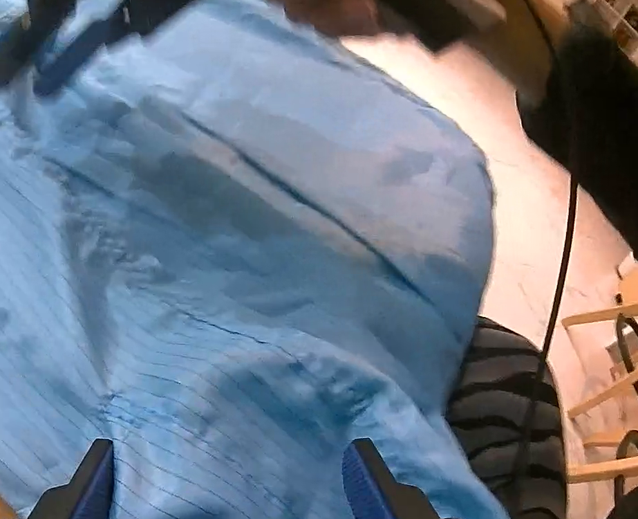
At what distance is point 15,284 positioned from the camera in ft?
0.484

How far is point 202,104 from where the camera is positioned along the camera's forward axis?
272mm

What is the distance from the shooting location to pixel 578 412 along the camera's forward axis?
1107 mm

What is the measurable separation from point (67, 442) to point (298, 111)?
0.270 meters

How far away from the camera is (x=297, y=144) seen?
28.4 cm

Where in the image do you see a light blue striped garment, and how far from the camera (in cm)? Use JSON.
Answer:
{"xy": [171, 251], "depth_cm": 19.5}

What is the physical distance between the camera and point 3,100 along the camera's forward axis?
0.205 m

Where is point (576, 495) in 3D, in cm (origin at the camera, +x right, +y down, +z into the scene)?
(78.7, 61.0, 92.6)

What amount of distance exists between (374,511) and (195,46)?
0.354m

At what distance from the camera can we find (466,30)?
0.135 metres

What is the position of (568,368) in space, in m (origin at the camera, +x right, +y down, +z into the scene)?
(0.885, 0.326, 1.266)

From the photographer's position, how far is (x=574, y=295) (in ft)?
5.089

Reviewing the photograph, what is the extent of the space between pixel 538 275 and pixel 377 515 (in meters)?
1.626

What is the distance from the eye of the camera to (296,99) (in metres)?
0.322

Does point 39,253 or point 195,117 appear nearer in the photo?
point 39,253

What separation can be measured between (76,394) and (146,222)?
3.74 inches

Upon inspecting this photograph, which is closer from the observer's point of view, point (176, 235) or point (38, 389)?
point (38, 389)
